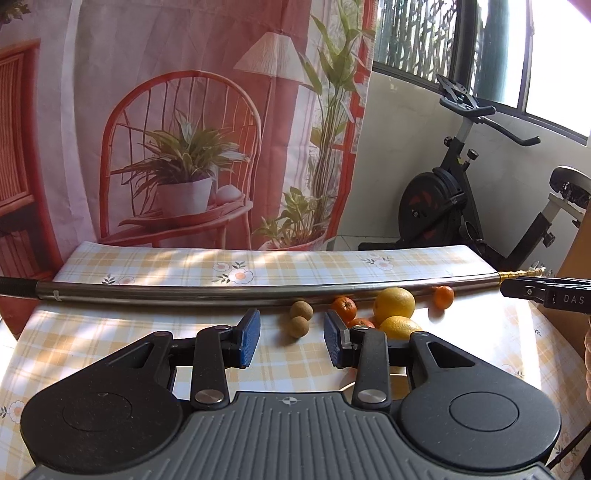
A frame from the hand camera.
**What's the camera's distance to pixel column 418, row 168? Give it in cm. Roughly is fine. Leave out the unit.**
146

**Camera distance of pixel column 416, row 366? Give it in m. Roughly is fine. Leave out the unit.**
0.08

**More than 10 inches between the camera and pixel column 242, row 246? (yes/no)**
yes

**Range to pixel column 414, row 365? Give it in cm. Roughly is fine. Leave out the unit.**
8

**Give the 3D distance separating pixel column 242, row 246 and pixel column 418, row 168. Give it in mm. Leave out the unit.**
1203

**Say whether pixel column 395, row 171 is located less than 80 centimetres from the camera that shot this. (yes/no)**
no

